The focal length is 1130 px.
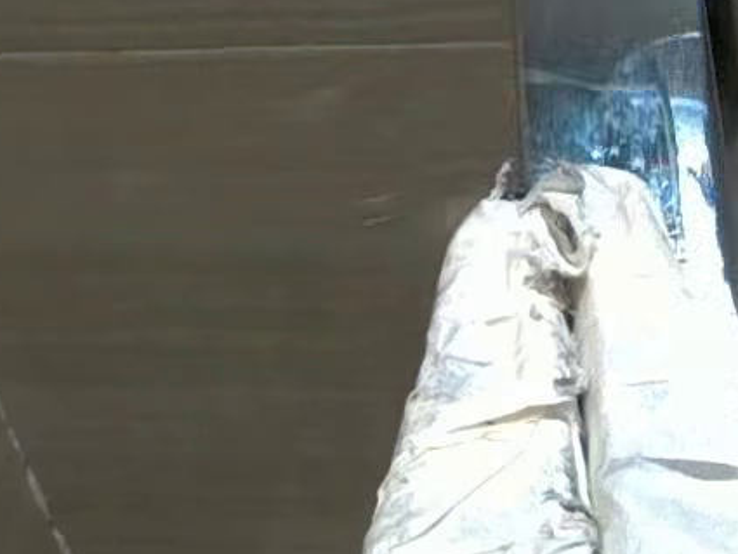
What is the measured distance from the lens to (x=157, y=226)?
50.8 centimetres

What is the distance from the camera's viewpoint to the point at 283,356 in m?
0.551

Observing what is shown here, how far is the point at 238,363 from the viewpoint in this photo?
55.8 cm

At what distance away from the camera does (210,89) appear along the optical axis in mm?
460

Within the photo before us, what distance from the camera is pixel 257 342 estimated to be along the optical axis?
54.7cm

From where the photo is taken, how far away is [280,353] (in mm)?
549

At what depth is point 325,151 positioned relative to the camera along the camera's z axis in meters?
0.471

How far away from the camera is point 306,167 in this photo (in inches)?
18.77

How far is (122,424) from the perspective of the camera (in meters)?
0.599
